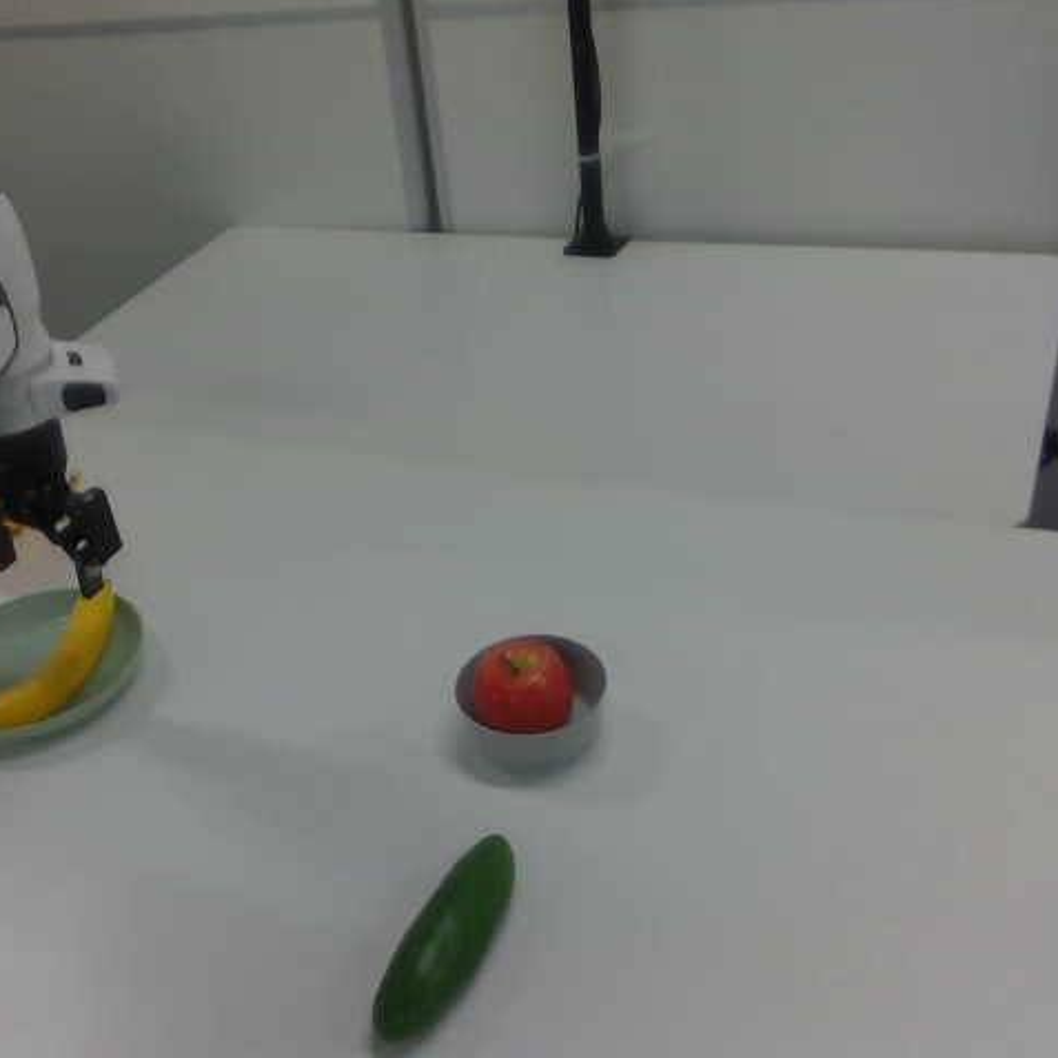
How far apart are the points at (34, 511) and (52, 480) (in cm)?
3.4
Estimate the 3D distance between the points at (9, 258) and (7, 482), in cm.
18.1
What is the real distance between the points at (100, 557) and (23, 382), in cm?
15.9
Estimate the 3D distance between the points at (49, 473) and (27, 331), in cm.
12.0
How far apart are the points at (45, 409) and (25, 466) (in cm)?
5.2
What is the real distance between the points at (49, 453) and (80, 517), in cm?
5.5
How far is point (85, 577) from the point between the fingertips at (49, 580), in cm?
5.4
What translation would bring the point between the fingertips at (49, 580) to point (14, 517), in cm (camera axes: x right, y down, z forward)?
-1.7, -5.2, -4.5
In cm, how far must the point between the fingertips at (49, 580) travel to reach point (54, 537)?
7.8
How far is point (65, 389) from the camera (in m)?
1.006
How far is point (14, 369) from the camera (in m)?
0.978
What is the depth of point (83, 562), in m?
1.079
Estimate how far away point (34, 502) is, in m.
1.066
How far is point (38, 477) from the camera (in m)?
1.040
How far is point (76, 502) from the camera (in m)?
1.045
